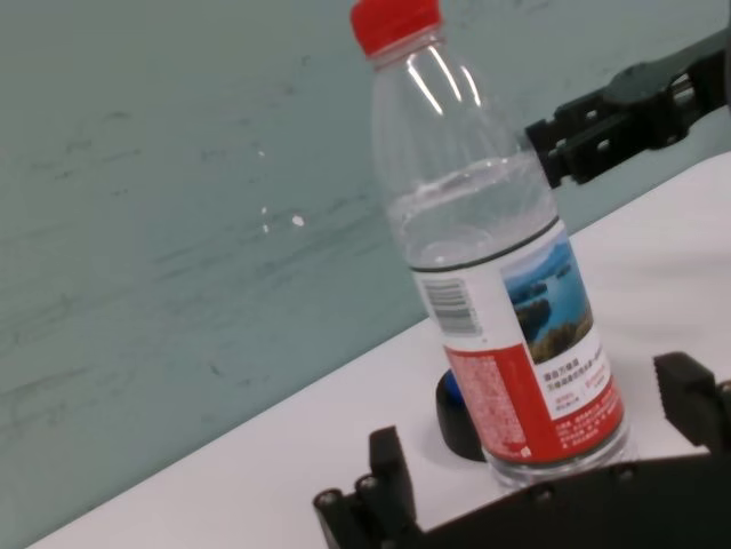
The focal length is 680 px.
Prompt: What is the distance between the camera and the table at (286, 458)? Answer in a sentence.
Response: The depth of the table at (286, 458) is 0.458 m.

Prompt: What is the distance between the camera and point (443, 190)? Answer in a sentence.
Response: The depth of point (443, 190) is 0.253 m.

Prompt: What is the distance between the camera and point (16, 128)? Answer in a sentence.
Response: The depth of point (16, 128) is 0.450 m.

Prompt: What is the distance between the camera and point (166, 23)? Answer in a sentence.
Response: The depth of point (166, 23) is 0.482 m.

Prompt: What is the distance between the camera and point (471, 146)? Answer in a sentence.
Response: The depth of point (471, 146) is 0.252 m.

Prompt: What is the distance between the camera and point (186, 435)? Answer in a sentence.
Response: The depth of point (186, 435) is 0.521 m.

